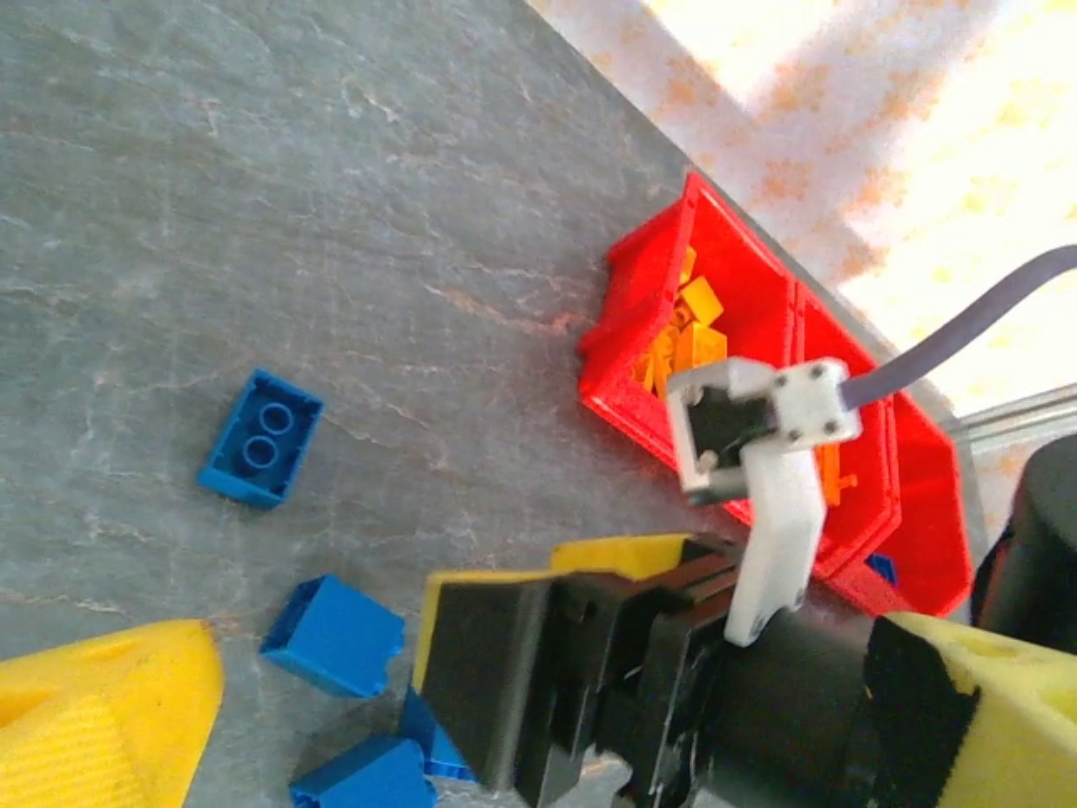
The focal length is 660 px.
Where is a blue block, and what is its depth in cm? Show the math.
Position in the image: (256, 458)
Opposite edges: (235, 499), (294, 385)
Size in the image = √((294 - 235)² + (499 - 385)²) = 128 px
True size ≈ 5.2 cm
Depth = focal length × true size / size in the image = 660 × 5.2 / 128 = 26.8 cm
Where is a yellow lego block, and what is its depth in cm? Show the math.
Position in the image: (697, 295)
Opposite edges: (689, 282), (714, 320)
Size in the image = √((714 - 689)² + (320 - 282)²) = 45 px
True size ≈ 3.3 cm
Depth = focal length × true size / size in the image = 660 × 3.3 / 45 = 48.4 cm
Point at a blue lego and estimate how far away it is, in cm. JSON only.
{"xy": [376, 775], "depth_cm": 24.2}
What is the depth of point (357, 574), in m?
0.294
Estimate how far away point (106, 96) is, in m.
0.293
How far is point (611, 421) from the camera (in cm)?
39.1
